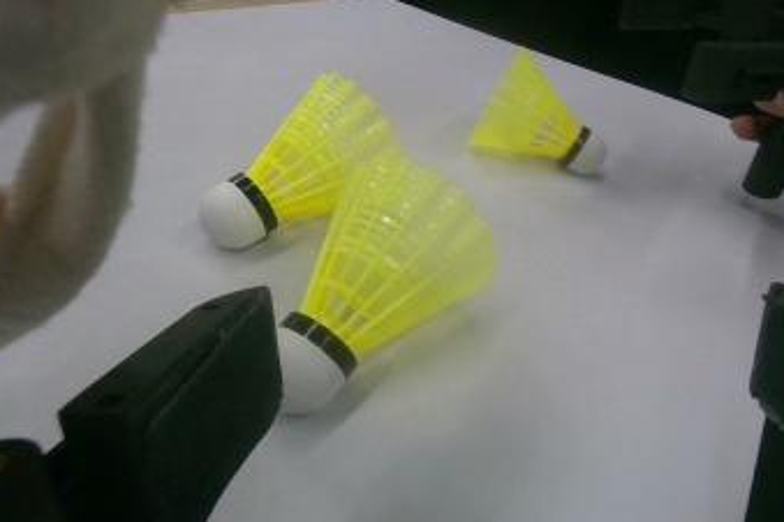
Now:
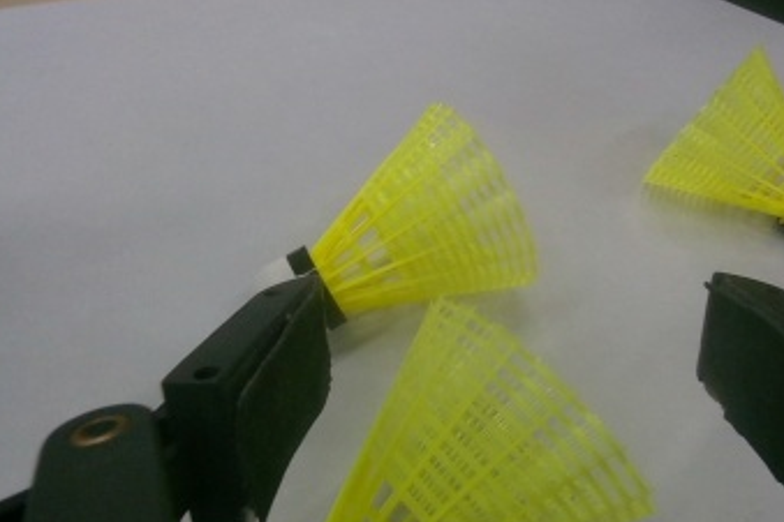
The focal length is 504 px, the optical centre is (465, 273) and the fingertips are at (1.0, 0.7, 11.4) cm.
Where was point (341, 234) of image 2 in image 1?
[267, 161]
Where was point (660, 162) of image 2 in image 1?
[476, 129]
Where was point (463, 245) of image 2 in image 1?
[358, 158]
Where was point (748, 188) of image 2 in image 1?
[533, 137]
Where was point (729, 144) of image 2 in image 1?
[517, 107]
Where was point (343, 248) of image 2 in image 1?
[271, 169]
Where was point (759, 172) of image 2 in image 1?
[538, 125]
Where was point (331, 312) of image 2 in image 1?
[268, 215]
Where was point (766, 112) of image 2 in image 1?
[533, 85]
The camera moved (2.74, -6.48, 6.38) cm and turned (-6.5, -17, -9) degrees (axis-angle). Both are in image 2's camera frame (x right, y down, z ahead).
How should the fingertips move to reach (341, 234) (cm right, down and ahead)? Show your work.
Same point in image 1: (267, 161)
Lens distortion: small
Corrected for the turn = (267, 161) rotated by (6.5, 17, 9) degrees = (445, 91)
Disparity in y = 91 - 234 = -143 px
Pixels from centre = 91 - 273 = -182 px
Depth = (focal length · move down - pixels from centre · move ahead) / disparity = (504 · (-6.48) - (-182) · 6.38) / (-143) = (-3265.92 - (-1161.16)) / (-143) = -2104.76 / (-143) = 14.7 cm
Right of the camera = (x - centre x) · depth / focal length = (341 - 465) · 14.7 / 504 = -3.6 cm
Down from the camera = (y - centre y) · depth / focal length = (234 - 273) · 14.7 / 504 = -1.1 cm
Offset = (right, down, depth) - fingertips = (-3.6, -1.1, 14.7) - (1.0, 0.7, 11.4) = (-4.6, -1.8, 3.3) cm
Would closing now pinch that exact spot? no
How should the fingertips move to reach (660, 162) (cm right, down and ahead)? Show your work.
Same point in image 1: (476, 129)
Lens distortion: small
Corrected for the turn = (476, 129) rotated by (6.5, 17, 9) degrees = (665, 70)
Disparity in y = 70 - 162 = -92 px
Pixels from centre = 70 - 273 = -203 px
Depth = (focal length · move down - pixels from centre · move ahead) / disparity = (504 · (-6.48) - (-203) · 6.38) / (-92) = (-3265.92 - (-1295.14)) / (-92) = -1970.78 / (-92) = 21.4 cm
Right of the camera = (x - centre x) · depth / focal length = (660 - 465) · 21.4 / 504 = 8.3 cm
Down from the camera = (y - centre y) · depth / focal length = (162 - 273) · 21.4 / 504 = -4.7 cm
Offset = (right, down, depth) - fingertips = (8.3, -4.7, 21.4) - (1.0, 0.7, 11.4) = (7.3, -5.4, 10.0) cm
Would closing now pinch that exact spot? no
